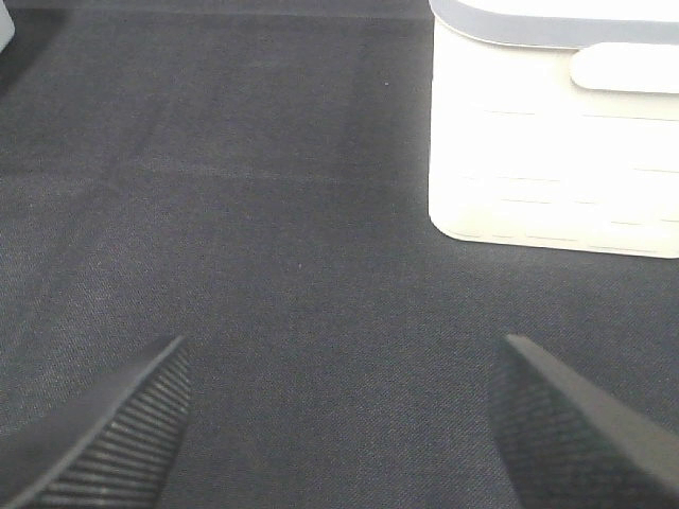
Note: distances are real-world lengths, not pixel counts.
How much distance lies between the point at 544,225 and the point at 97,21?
581 mm

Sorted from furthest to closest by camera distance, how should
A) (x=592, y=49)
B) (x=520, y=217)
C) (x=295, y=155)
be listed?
(x=295, y=155)
(x=520, y=217)
(x=592, y=49)

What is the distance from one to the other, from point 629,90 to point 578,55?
0.036m

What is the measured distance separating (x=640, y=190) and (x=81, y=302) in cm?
41.4

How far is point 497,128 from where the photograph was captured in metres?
0.345

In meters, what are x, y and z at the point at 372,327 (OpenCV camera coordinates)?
(0.025, 0.067, 0.391)

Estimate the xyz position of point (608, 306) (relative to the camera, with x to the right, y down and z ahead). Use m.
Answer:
(0.200, 0.053, 0.398)

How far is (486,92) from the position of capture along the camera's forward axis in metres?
0.327

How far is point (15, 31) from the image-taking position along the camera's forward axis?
0.651 metres

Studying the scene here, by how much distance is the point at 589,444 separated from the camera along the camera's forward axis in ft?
0.270

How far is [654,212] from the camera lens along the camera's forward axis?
0.381 meters

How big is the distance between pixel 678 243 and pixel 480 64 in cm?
21.0

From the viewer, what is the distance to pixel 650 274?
414 mm

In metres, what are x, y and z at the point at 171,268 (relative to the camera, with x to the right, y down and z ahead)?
(-0.135, 0.026, 0.427)

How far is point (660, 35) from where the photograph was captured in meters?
0.282

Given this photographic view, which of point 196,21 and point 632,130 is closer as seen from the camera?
point 632,130

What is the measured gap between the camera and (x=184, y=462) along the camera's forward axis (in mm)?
336

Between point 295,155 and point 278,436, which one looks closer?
point 278,436

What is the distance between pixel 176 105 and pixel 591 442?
544 millimetres

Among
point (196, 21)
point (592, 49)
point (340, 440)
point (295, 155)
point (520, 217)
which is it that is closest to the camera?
point (592, 49)

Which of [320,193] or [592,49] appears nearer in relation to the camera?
[592,49]

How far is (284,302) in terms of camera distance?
406 mm

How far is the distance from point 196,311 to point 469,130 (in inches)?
9.34
